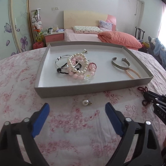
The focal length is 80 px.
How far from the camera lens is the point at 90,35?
1373 mm

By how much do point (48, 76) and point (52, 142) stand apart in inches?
5.96

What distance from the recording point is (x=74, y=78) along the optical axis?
184 millimetres

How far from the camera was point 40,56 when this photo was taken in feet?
0.820

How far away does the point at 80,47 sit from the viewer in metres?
0.283

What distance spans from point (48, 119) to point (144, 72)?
31.7 cm

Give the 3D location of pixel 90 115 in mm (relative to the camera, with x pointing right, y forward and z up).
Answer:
(14, 133, -59)

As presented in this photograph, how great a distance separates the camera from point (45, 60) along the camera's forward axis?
0.199 metres

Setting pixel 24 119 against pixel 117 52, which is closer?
pixel 24 119

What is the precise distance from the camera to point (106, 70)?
0.216 metres

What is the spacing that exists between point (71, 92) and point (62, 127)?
0.218ft

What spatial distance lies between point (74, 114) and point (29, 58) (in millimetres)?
269

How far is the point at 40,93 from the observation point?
130 millimetres

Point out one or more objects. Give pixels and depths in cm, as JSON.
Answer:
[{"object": "pearl earring", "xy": [85, 102], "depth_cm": 14.2}]

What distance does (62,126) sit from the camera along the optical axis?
0.115 metres

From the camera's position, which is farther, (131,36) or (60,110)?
(131,36)

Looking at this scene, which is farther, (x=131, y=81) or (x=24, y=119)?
(x=131, y=81)

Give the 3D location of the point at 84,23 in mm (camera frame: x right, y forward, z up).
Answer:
(68, 1614, 1555)
